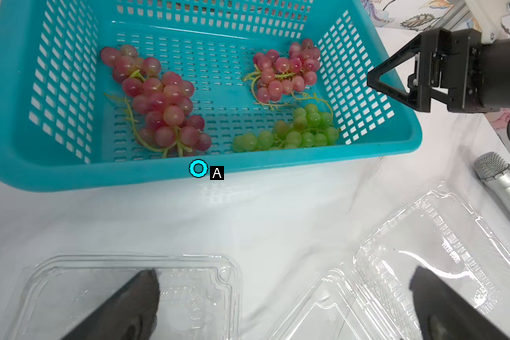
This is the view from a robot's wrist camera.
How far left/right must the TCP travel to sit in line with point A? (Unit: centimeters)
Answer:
Left: 5.9 cm.
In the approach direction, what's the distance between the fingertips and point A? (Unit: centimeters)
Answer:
8.5 cm.
